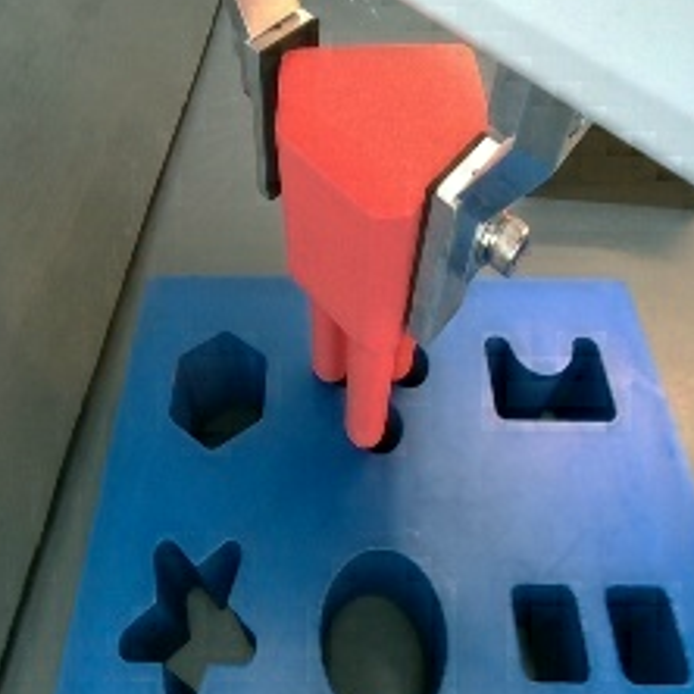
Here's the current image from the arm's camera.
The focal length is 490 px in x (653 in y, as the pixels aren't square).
Input: What distance separates the spot at pixel (329,192) from the camera?
[1] 3.6 cm
[2] 12.1 cm
[3] 5.4 cm
[4] 8.1 cm
Output: 2
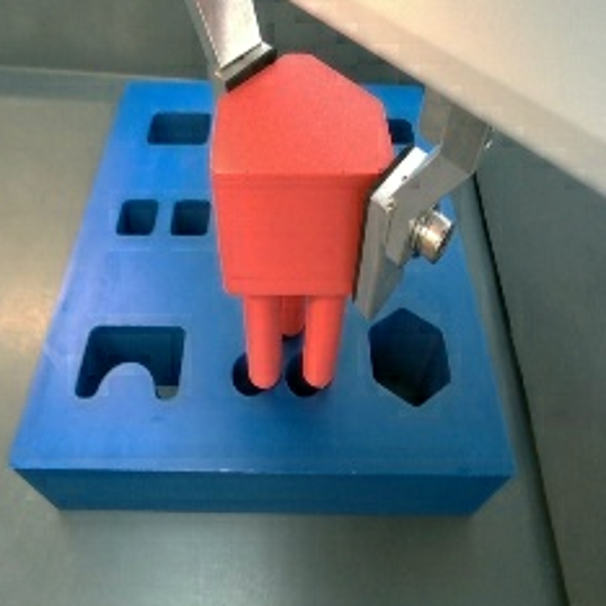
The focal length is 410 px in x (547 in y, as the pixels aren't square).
Input: What distance separates the spot at pixel (97,247) from the camera?
[1] 23.0 cm
[2] 50.5 cm
[3] 10.5 cm
Output: 1
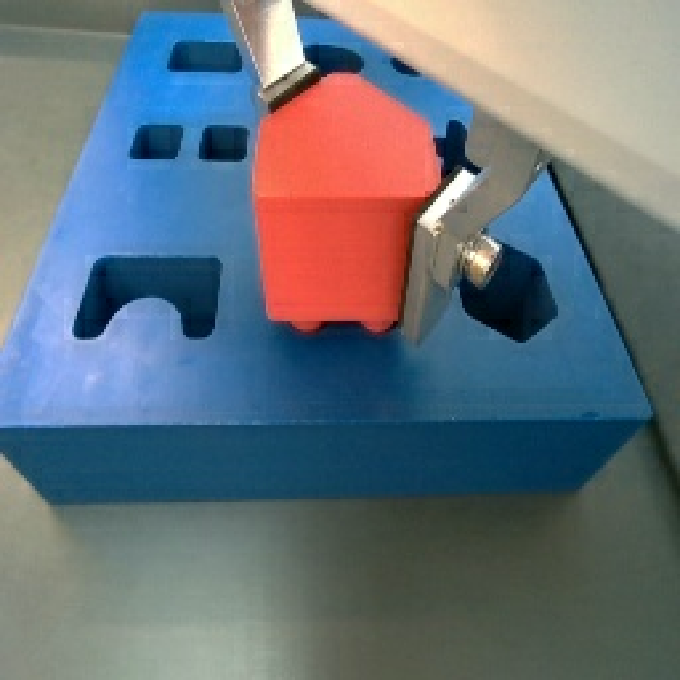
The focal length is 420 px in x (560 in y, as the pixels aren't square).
Input: What distance separates the spot at pixel (192,168) from the camera?
[1] 19.3 cm
[2] 29.9 cm
Output: 1
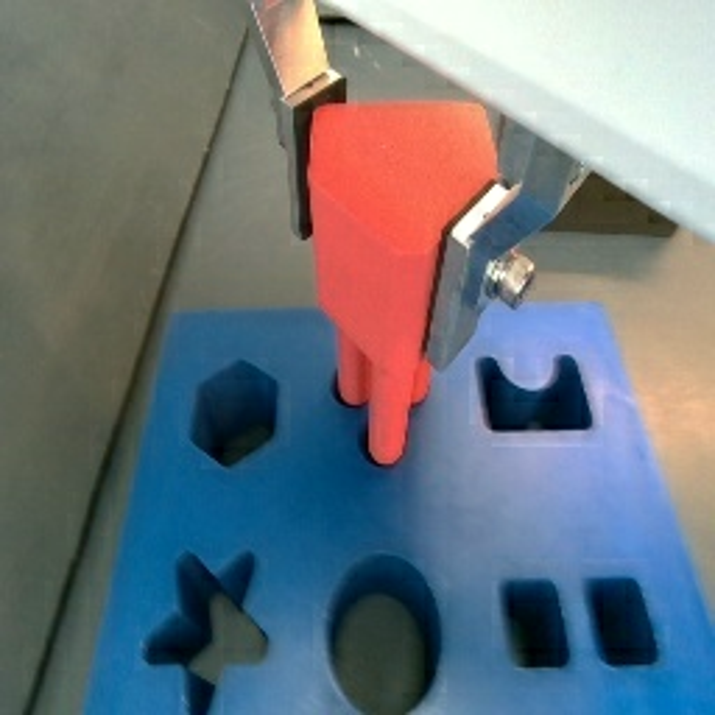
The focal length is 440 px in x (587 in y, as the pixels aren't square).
Input: What distance separates the spot at pixel (85,627) from the camera?
[1] 31.0 cm
[2] 20.8 cm
[3] 13.9 cm
Output: 2
